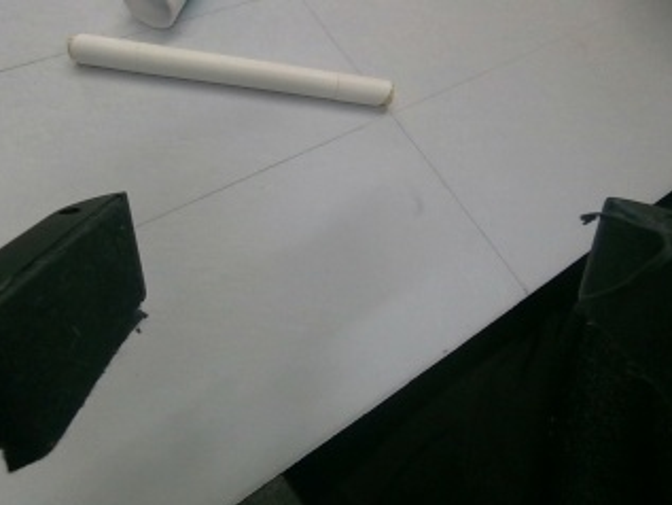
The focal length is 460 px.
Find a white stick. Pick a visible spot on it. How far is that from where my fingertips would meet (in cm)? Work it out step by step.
Where the fingertips would meet: pixel (351, 234), depth ≈ 10.8 cm
White stick: pixel (232, 71), depth ≈ 20.9 cm
Forward = object depth − fingertip depth = 20.9 − 10.8 = 10.1 cm
Right of the fingertips ≈ -5.0 cm
Down from the fingertips ≈ -7.9 cm
Distance = √(forward² + right² + down²) = √(10.1² + (-5.0)² + (-7.9)²) = 13.8 cm
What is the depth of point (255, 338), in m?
0.173
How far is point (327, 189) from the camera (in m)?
0.204
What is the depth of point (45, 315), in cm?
6.6
